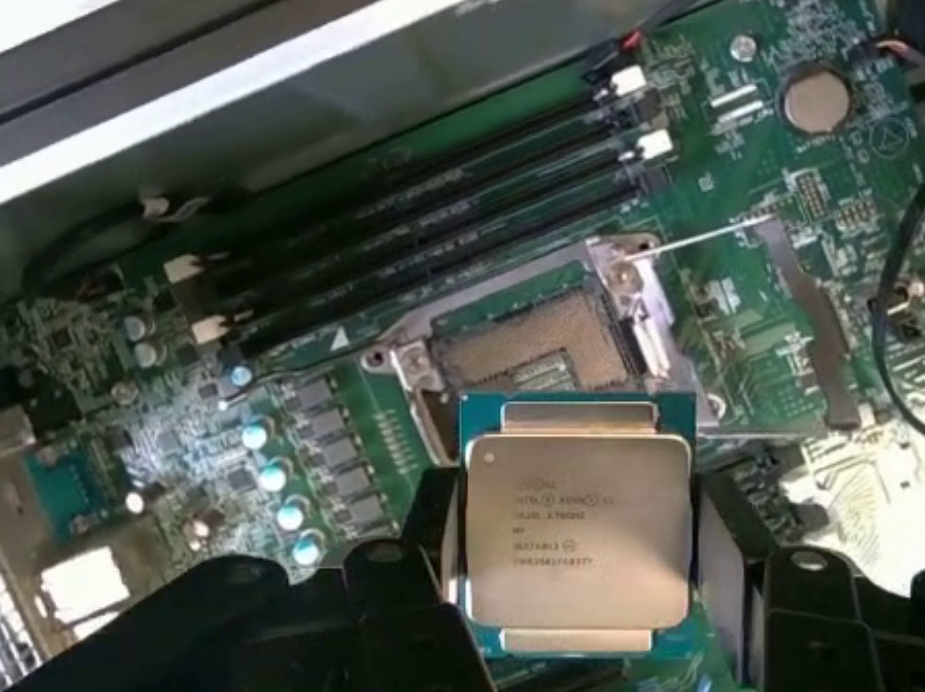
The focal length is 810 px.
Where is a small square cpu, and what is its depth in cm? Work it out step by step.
Location: (573, 563)
Opposite edges: (576, 394), (576, 653)
Apparent size = 653 - 394 = 259 px
Real size ≈ 4.4 cm
Distance from the camera = focal length * real size / apparent size = 810 * 4.4 / 259 = 13.8 cm
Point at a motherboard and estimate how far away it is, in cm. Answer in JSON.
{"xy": [666, 223], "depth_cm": 26.2}
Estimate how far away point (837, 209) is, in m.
0.261
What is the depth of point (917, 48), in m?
0.231
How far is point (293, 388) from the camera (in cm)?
26.7
